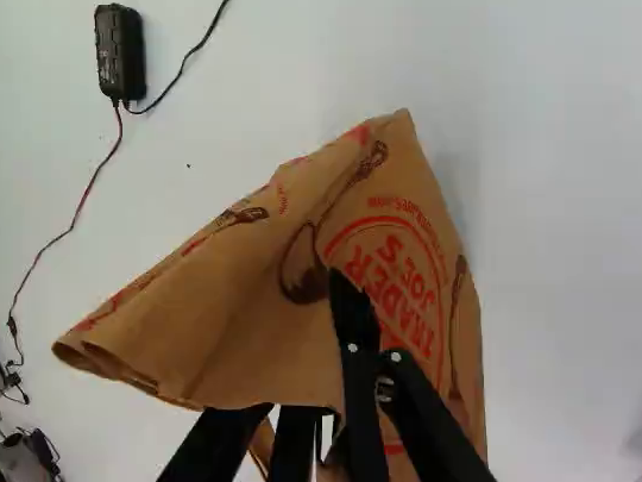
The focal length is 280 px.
The span of the black adapter at (x=120, y=49) from edge to edge is 3.7 inches.
Along the camera's viewing axis, the black adapter at (x=120, y=49) is 22.6 inches out.
